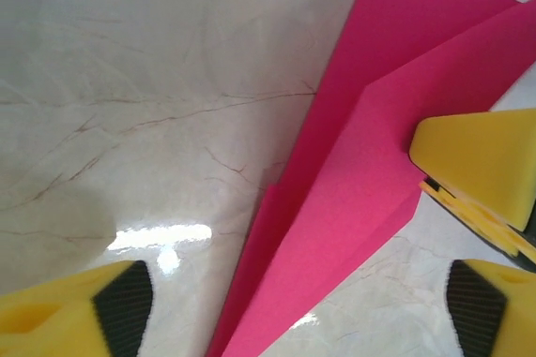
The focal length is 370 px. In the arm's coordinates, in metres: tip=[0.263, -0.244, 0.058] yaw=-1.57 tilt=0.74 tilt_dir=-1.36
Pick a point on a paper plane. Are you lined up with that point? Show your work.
Paper plane: at (375, 157)
Where the gripper would land if lowered vertically: (215, 219)
Gap right in the image ≈ 0.047 m
Gap up in the image ≈ 0.017 m
Image right, in the arm's axes = (cos(yaw), sin(yaw)) = (cos(-1.57), sin(-1.57)) = (0.001, -1.000)
Image up, in the arm's axes = (-sin(yaw), cos(yaw)) = (1.000, 0.001)
Move = gap right × image right + gap up × image up = 0.047 × (0.001, -1.000) + 0.017 × (1.000, 0.001) = (0.017, -0.047) m
Target = tip + move = (0.263, -0.244) + (0.017, -0.047) = (0.280, -0.291) m
Distance to move = √(0.017² + (-0.047)²) = 0.050 m
Lined up (within 0.02 m)? 0.050 ≥ 0.02, so no
